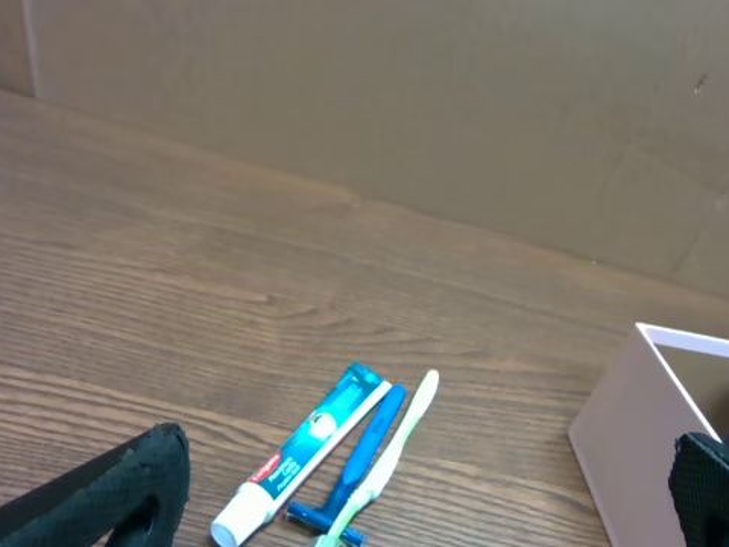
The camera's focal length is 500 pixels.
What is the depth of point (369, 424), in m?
0.29
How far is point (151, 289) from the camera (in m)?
0.35
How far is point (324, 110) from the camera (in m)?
0.55
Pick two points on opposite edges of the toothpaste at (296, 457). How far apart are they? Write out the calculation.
Actual span ≈ 2.0 cm
Opposite edges: (282, 444), (310, 470)
Apparent span = √((310 - 282)² + (470 - 444)²) = 38 px
